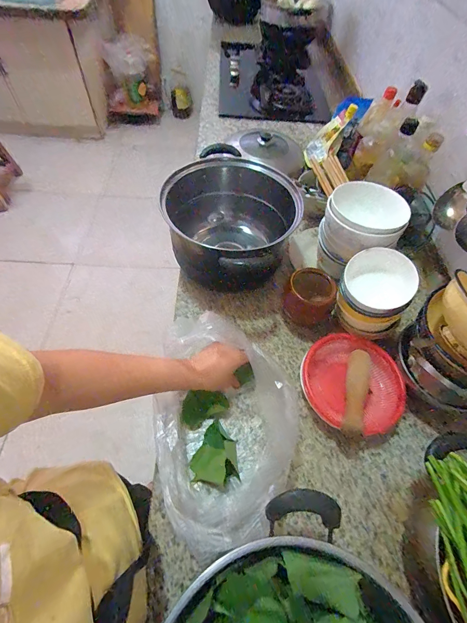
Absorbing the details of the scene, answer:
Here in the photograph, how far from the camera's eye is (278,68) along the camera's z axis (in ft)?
4.370

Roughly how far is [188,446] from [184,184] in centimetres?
54.4

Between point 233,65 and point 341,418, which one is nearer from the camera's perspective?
point 341,418

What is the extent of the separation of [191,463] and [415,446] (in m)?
0.394

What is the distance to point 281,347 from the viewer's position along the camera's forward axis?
62.5cm

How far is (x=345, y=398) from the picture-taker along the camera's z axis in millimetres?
552

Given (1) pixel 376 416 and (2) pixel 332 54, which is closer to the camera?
(1) pixel 376 416

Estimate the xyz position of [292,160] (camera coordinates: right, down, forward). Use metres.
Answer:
(0.219, -0.557, 1.109)

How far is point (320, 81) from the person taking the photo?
4.425 feet

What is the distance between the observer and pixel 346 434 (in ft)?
1.748

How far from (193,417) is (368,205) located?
0.504 metres

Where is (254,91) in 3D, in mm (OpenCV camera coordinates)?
(101, -1058, 1446)

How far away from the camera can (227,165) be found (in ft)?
2.230

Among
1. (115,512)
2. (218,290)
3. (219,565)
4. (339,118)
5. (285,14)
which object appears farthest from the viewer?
(285,14)

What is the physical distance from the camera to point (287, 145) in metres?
1.060

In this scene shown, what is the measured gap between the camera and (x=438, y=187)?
73.9cm

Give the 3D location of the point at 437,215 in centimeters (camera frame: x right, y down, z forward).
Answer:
(44.1, -20.9, 65.3)

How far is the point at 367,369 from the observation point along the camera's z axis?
55.9cm

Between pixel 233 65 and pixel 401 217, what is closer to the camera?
pixel 401 217

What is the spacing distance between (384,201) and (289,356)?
1.132ft

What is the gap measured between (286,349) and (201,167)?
1.436 feet

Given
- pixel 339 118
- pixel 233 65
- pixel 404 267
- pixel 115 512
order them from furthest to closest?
1. pixel 233 65
2. pixel 339 118
3. pixel 404 267
4. pixel 115 512

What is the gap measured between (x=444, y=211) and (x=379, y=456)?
1.695 feet
